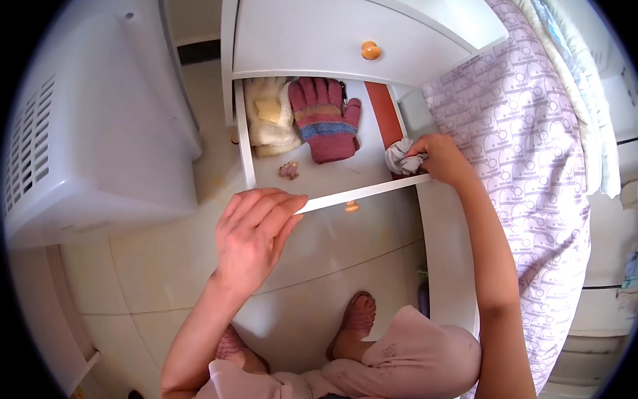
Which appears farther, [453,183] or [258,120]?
[258,120]

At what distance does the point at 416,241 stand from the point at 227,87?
63.7 centimetres

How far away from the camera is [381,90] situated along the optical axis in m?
0.376

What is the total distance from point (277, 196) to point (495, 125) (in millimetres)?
311

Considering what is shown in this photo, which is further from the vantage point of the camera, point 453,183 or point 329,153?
point 329,153

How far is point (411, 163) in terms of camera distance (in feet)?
1.035

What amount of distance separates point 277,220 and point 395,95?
334 mm

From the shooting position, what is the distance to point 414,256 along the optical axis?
608 millimetres

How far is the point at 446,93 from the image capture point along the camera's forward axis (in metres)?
0.290

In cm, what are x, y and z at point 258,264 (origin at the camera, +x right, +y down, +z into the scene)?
(-5.7, 6.1, 18.8)

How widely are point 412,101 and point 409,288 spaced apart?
54.7 centimetres

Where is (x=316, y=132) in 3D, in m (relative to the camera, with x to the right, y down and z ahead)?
(-0.004, -0.109, 0.339)

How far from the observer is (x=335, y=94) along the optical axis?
0.365 metres

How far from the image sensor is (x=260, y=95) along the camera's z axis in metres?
0.308

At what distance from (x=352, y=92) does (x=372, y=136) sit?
10.5 centimetres

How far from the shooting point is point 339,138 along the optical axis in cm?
33.8

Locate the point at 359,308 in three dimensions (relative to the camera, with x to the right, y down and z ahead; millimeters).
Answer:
(102, 282, 495)

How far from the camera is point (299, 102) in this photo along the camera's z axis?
1.076 feet

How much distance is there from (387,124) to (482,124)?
19.8cm

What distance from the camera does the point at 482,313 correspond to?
21.4 centimetres
